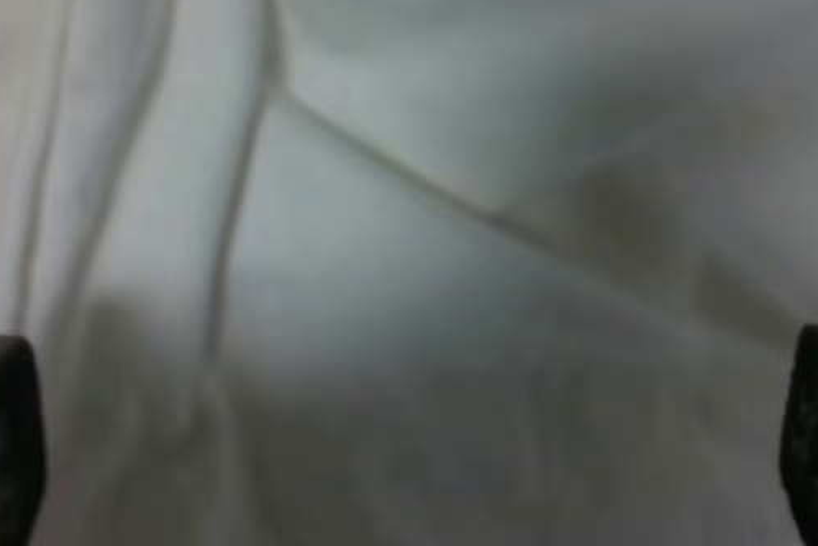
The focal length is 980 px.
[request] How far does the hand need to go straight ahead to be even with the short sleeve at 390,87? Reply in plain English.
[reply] To be level with the short sleeve at 390,87, the gripper must still advance 5.5 cm.
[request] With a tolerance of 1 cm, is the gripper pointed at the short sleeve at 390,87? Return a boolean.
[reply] False
